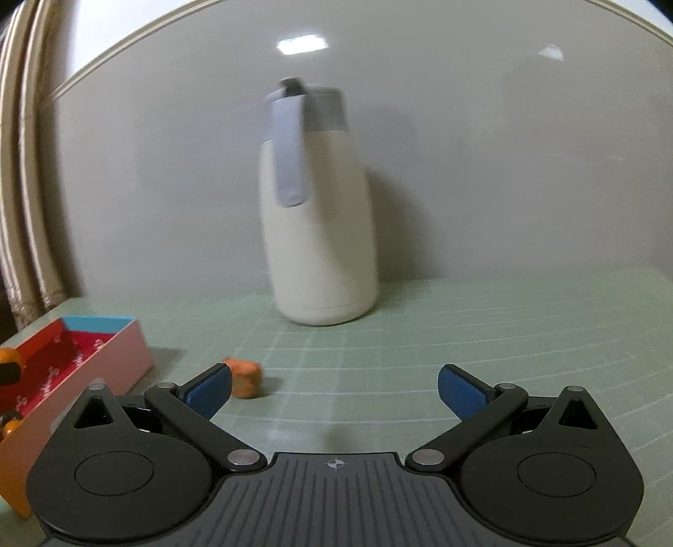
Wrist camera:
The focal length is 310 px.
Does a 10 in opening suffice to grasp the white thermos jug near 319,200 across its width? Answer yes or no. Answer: Yes.
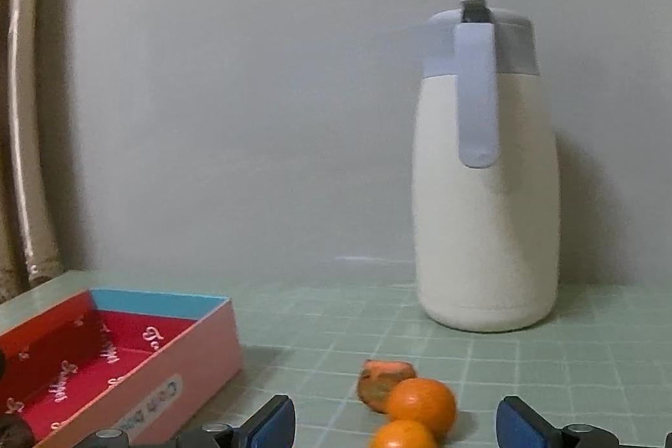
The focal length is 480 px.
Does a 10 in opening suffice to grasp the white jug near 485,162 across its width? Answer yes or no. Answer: Yes.
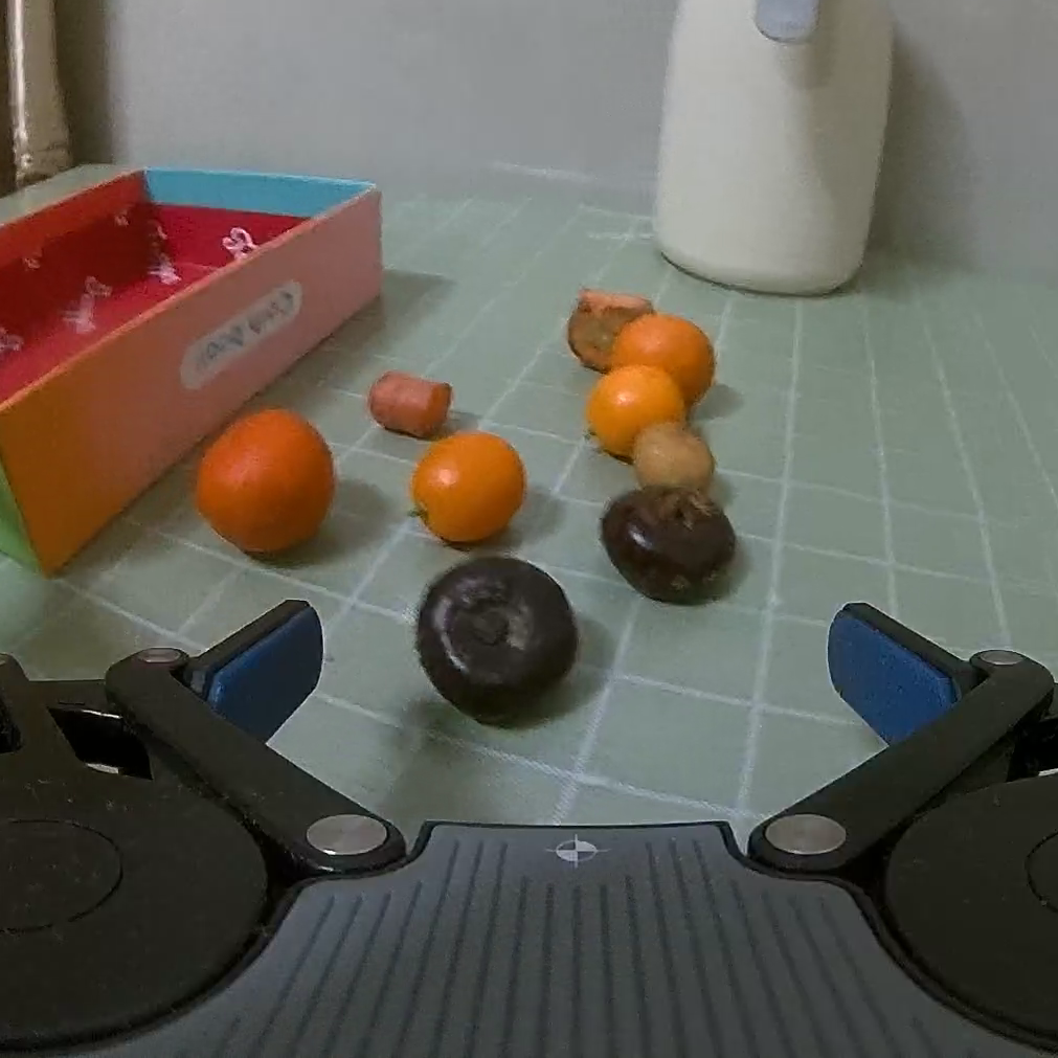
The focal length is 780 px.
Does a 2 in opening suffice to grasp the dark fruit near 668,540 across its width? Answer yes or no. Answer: Yes.
